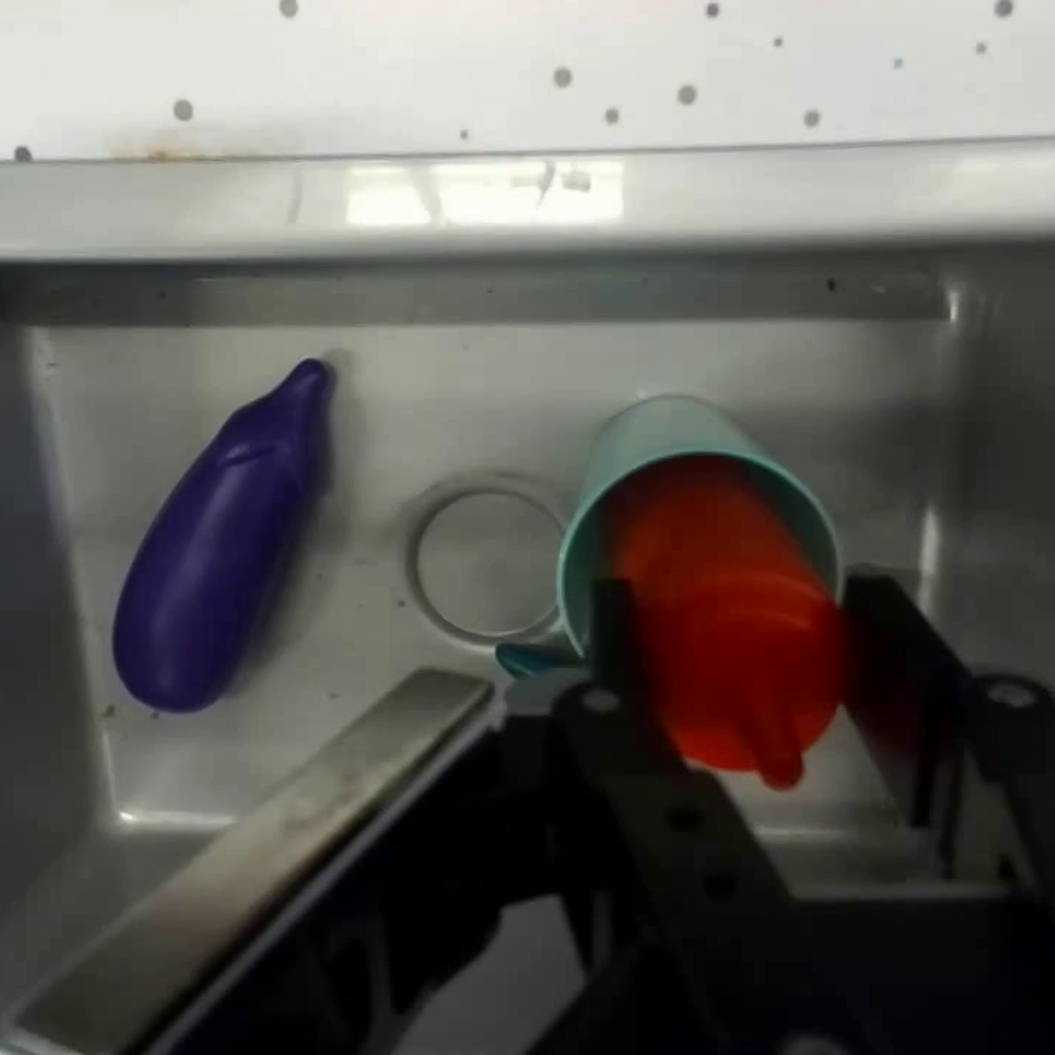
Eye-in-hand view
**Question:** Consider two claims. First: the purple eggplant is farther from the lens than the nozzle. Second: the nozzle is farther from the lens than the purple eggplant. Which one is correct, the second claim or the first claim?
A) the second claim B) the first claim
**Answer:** B

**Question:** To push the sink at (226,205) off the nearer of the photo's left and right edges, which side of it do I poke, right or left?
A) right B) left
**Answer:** A

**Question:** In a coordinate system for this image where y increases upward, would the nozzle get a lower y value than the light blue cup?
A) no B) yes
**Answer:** B

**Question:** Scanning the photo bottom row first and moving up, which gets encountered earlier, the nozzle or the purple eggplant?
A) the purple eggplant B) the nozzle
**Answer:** B

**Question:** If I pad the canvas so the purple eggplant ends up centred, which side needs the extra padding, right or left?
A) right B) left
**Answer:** B

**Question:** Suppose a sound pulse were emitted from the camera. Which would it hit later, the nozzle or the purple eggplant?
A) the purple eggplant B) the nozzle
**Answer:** A

